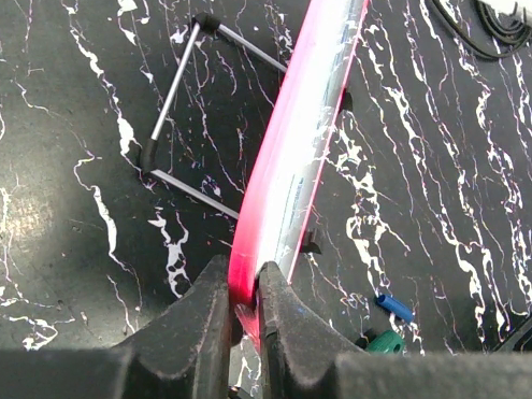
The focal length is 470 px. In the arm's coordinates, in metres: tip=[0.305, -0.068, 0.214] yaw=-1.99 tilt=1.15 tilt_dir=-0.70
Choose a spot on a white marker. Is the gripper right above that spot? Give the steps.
White marker: pixel (507, 0)
Spot straight below the gripper: (90, 283)
Gap right in the image ≈ 0.114 m
Gap up in the image ≈ 0.118 m
Image right, in the arm's axes = (cos(yaw), sin(yaw)) = (cos(-1.99), sin(-1.99)) = (-0.407, -0.913)
Image up, in the arm's axes = (-sin(yaw), cos(yaw)) = (0.913, -0.407)
Move = gap right × image right + gap up × image up = 0.114 × (-0.407, -0.913) + 0.118 × (0.913, -0.407) = (0.061, -0.152) m
Goal = tip + move = (0.305, -0.068) + (0.061, -0.152) = (0.366, -0.220) m
Distance to move = √(0.061² + (-0.152)²) = 0.164 m
Lined up (within 0.02 m)? 0.164 ≥ 0.02, so no
